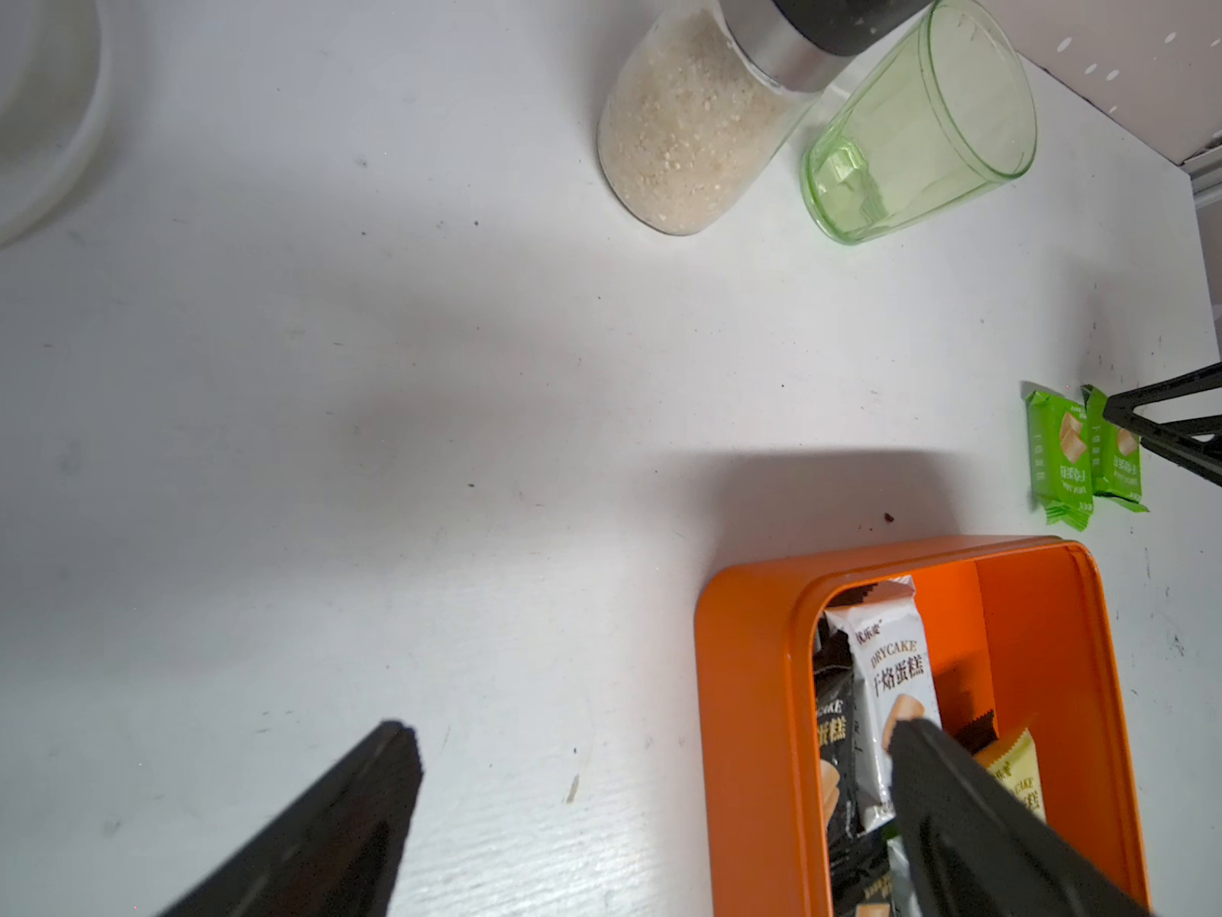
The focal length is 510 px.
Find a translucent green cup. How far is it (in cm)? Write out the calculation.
Pixel: (928, 138)
Edge pixels: (863, 82), (983, 193)
Apparent span = sqrt((983 - 863)**2 + (193 - 82)**2) = 163 px
Physical span ~ 6.6 cm
Distance = focal length * physical span / apparent span = 510 * 6.6 / 163 = 20.7 cm
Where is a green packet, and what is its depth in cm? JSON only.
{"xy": [1055, 415], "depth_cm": 32.5}
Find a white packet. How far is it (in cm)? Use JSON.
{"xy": [882, 625], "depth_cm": 20.2}
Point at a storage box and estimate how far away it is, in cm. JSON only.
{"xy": [1010, 597], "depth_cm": 27.0}
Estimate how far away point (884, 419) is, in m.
0.269
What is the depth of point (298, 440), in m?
0.149
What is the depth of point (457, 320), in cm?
17.5
